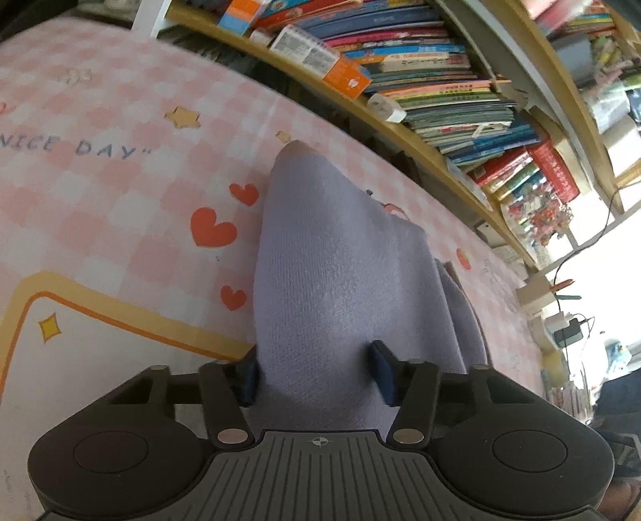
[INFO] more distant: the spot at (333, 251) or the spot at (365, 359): the spot at (333, 251)
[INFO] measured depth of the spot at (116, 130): 173 mm
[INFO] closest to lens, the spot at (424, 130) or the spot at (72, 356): the spot at (72, 356)
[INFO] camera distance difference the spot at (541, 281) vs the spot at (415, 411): 415 mm
